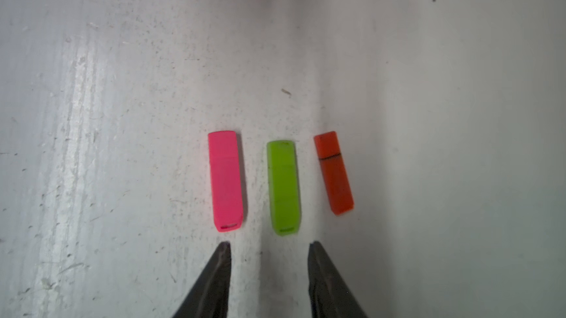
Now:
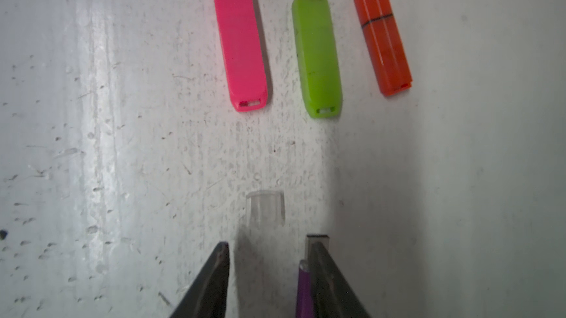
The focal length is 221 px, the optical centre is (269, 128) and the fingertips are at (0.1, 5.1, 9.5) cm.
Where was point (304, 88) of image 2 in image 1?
[272, 212]
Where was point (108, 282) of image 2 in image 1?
out of view
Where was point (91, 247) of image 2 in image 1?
out of view
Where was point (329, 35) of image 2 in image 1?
[293, 170]
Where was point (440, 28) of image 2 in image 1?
[378, 158]
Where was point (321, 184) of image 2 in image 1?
[281, 287]
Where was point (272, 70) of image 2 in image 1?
[248, 193]
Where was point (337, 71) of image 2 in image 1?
[297, 199]
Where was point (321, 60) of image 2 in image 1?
[285, 191]
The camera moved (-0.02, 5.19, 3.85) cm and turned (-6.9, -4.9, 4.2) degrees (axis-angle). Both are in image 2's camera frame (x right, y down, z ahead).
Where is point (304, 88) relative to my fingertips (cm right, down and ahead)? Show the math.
In image 1: (272, 212)
Lens distortion: small, but non-square pixels can throw off triangulation
Estimated depth: about 11.2 cm
Right of the camera = (x - centre x) * depth / focal length = (304 - 269) * 11.2 / 221 = 1.8 cm
Down from the camera = (y - centre y) * depth / focal length = (88 - 128) * 11.2 / 221 = -2.0 cm
From the fingertips = (right, down, depth) - fingertips = (1.8, -2.0, 11.2) - (0.1, 5.1, 9.5) = (1.7, -7.1, 1.7) cm
Is that point where the fingertips would close? no
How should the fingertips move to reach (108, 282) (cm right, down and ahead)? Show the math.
In image 1: out of view, so can't triangulate
Estimated depth: about 9.8 cm
Right of the camera: about -7.2 cm
Down from the camera: about 6.4 cm
From the fingertips = (right, down, depth) - fingertips = (-7.2, 6.4, 9.8) - (0.1, 5.1, 9.5) = (-7.3, 1.3, 0.3) cm
Is that point where the fingertips would close? no
